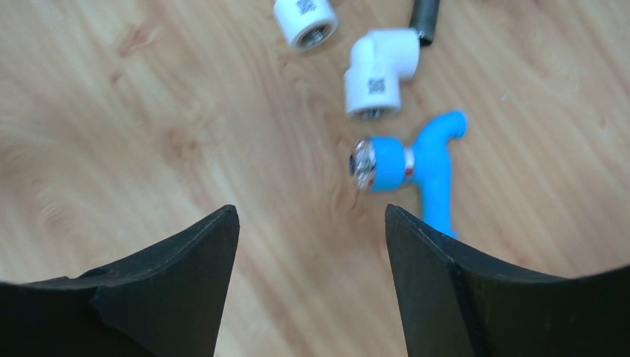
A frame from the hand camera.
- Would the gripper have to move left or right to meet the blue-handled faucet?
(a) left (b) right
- (b)
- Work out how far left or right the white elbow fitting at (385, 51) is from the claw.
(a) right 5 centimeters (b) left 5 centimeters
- (a)
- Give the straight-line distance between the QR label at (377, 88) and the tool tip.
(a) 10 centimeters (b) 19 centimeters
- (a)
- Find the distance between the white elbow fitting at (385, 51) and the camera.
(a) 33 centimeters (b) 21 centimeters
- (b)
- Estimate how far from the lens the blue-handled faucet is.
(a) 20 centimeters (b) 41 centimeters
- (a)
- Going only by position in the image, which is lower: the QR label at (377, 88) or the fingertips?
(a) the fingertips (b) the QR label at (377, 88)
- (a)
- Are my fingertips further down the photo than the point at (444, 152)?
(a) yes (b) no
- (a)
